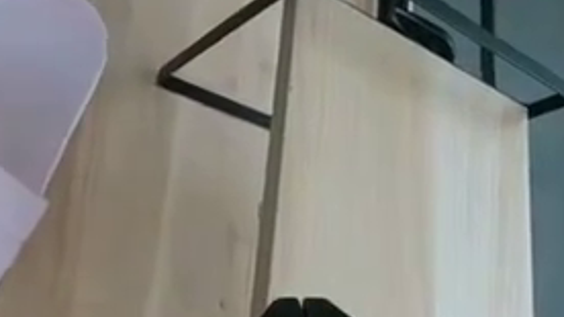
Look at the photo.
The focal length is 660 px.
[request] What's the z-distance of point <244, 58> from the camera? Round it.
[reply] 20 in
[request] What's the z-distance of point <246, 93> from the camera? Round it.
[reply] 20 in
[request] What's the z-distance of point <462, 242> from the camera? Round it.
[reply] 15 in
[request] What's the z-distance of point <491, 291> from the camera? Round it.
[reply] 15 in
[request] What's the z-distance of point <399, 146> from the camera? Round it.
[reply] 14 in
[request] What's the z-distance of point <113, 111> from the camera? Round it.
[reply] 17 in
